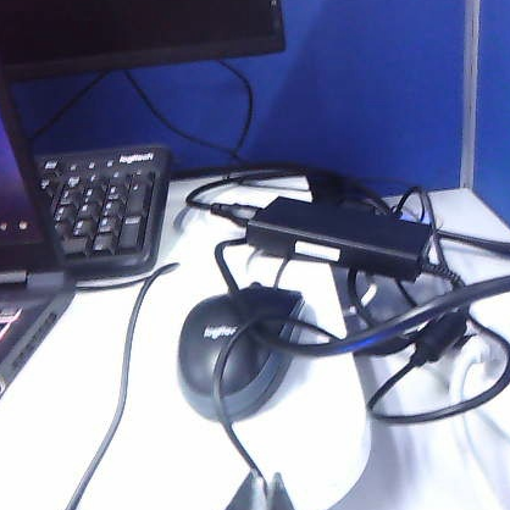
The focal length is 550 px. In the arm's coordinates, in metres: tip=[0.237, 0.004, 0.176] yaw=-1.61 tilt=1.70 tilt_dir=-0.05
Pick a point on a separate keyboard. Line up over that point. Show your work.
Separate keyboard: at (100, 204)
Going straight down, the gripper lands: below the picture
Gap right in the picture ~ -0.179 m
Gap up in the picture ~ 0.356 m
Picture right, in the arm's axes = (cos(yaw), sin(yaw)) = (cos(-1.61), sin(-1.61)) = (-0.039, -0.999)
Picture up, in the arm's axes = (-sin(yaw), cos(yaw)) = (0.999, -0.039)
Move = gap right * picture right + gap up * picture up = -0.179 * (-0.039, -0.999) + 0.356 * (0.999, -0.039) = (0.363, 0.165) m
Target = tip + move = (0.237, 0.004) + (0.363, 0.165) = (0.600, 0.169) m
Distance to move = sqrt(0.363**2 + 0.165**2) = 0.399 m
Lined up before moving (within 0.02 m)? 0.399 >= 0.02, so no
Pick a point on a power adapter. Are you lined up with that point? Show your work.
Power adapter: at (337, 234)
Going straight down, the gripper lands: below the picture
Gap right in the picture ~ 0.011 m
Gap up in the picture ~ 0.299 m
Picture right, in the arm's axes = (cos(yaw), sin(yaw)) = (cos(-1.61), sin(-1.61)) = (-0.039, -0.999)
Picture up, in the arm's axes = (-sin(yaw), cos(yaw)) = (0.999, -0.039)
Move = gap right * picture right + gap up * picture up = 0.011 * (-0.039, -0.999) + 0.299 * (0.999, -0.039) = (0.298, -0.023) m
Target = tip + move = (0.237, 0.004) + (0.298, -0.023) = (0.535, -0.019) m
Distance to move = sqrt(0.298**2 + (-0.023)**2) = 0.299 m
Lined up (within 0.02 m)? 0.299 >= 0.02, so no
